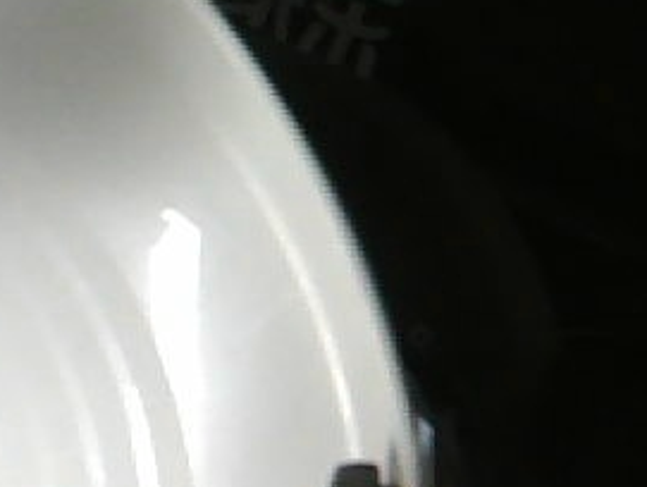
nearer the camera, the spot at (354, 132) or the spot at (48, 144):
The spot at (48, 144)
the spot at (309, 399) camera depth:
13.2 cm
depth order the spot at (478, 187) vs the spot at (409, 461) - farther:
The spot at (478, 187)
depth to the spot at (63, 270):
14.4 cm
measured depth of the spot at (376, 72):
18.9 cm
the spot at (376, 72) to the spot at (409, 461) dist:
8.9 cm
real distance the spot at (63, 270) to the spot at (309, 399):
3.5 cm
